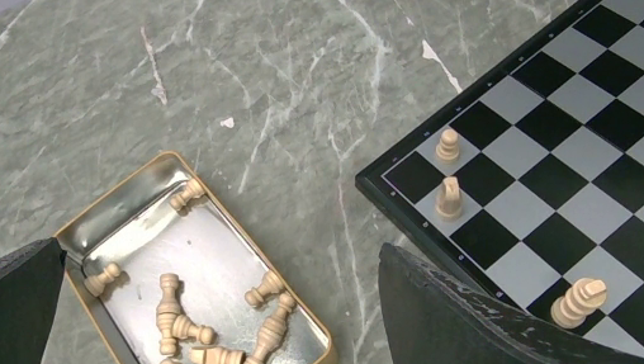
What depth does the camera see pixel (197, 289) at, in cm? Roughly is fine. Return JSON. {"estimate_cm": 40}
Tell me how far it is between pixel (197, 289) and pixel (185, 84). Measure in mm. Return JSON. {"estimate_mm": 195}
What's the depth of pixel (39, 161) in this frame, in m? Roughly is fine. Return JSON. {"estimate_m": 0.47}
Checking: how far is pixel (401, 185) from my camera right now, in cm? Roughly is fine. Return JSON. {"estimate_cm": 40}
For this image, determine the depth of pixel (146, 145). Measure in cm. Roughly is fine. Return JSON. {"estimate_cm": 46}
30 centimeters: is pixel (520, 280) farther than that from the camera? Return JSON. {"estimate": true}
